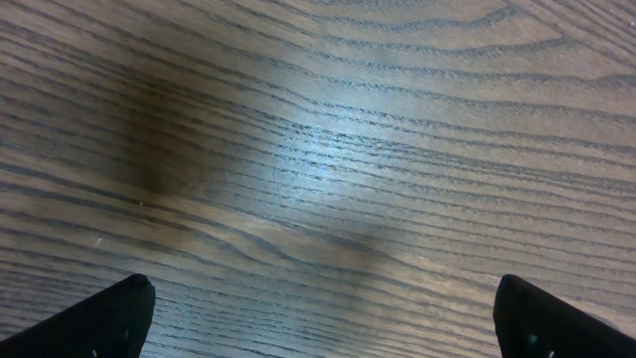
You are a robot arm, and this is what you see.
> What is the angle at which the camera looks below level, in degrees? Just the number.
77
